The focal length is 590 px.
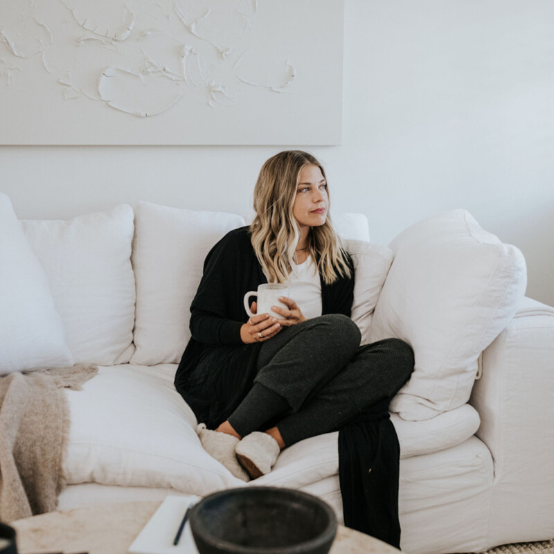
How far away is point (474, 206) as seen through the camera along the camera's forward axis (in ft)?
8.20

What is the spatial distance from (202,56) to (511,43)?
127 cm

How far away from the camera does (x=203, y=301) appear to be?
180cm

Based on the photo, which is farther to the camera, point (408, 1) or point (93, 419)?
point (408, 1)

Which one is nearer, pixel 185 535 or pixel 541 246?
pixel 185 535

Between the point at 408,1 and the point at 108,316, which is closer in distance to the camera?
the point at 108,316

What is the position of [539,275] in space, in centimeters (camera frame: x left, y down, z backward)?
(-115, -1, -257)

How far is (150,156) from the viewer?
89.5 inches

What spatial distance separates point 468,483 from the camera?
4.83 feet

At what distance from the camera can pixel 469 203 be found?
8.18 ft

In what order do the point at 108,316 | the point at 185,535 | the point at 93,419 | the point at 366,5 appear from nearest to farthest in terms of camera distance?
the point at 185,535, the point at 93,419, the point at 108,316, the point at 366,5

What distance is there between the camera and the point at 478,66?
2.42 m

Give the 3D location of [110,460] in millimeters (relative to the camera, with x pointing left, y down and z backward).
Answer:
(360, 398, -1270)

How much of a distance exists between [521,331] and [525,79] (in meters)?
1.44

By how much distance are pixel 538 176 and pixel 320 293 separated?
1248 mm

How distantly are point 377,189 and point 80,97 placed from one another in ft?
3.97

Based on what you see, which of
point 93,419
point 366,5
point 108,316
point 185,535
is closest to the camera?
point 185,535

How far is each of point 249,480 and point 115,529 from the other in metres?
0.68

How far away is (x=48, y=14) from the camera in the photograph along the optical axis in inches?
83.4

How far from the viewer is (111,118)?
2.20 metres

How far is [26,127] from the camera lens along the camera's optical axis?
2.18 metres

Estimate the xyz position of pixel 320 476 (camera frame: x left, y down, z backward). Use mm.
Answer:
(-100, 461, -1355)

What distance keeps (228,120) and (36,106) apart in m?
0.71
